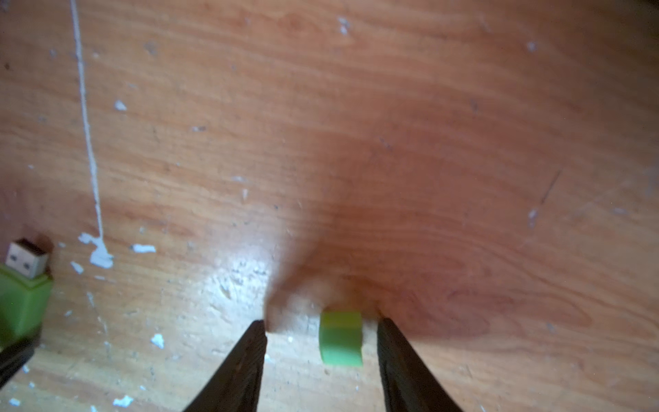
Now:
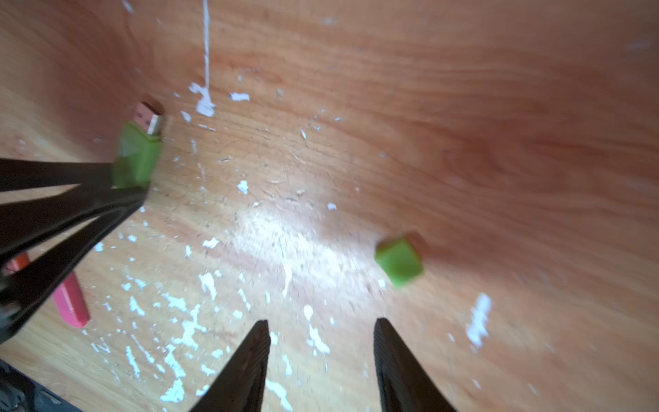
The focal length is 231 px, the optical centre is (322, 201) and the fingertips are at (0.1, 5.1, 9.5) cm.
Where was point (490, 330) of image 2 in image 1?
out of view
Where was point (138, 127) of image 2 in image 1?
[14, 272]
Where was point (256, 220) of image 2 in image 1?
[178, 374]
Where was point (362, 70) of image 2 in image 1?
[281, 227]
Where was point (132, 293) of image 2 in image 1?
out of view
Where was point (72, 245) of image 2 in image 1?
out of view
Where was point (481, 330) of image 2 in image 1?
out of view
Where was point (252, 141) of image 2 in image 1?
[163, 293]
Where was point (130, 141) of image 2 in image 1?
[5, 291]
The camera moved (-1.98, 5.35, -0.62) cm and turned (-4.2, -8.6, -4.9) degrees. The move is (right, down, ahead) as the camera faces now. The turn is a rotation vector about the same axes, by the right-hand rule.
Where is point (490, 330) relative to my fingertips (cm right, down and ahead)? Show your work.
In image 1: out of view, so can't triangulate
Depth ~ 11.5 cm
Right of the camera ~ 8.4 cm
Down from the camera ~ 6.0 cm
Offset = (right, down, depth) - fingertips = (8.4, 6.0, 11.5) - (0.1, 5.1, 9.5) = (8.3, 0.9, 2.0) cm
Between the fingers? no
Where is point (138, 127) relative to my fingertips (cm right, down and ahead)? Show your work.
In image 1: (14, 272)
Lens distortion: small
With the camera's turn undone = (14, 272) rotated by (4.2, 8.6, 4.9) degrees = (95, 224)
Disparity in y = 224 - 127 = 97 px
Pixels from centre = 224 - 201 = 23 px
Depth = (focal length * move down - pixels from centre * move ahead) / disparity = (231 * 5.35 - 23 * (-0.62)) / 97 = (1235.85 - (-14.26)) / 97 = 1250.11 / 97 = 12.9 cm
Right of the camera ~ -10.3 cm
Down from the camera ~ -3.9 cm
Offset = (right, down, depth) - fingertips = (-10.3, -3.9, 12.9) - (0.1, 5.1, 9.5) = (-10.4, -9.0, 3.4) cm
Between the fingers? no
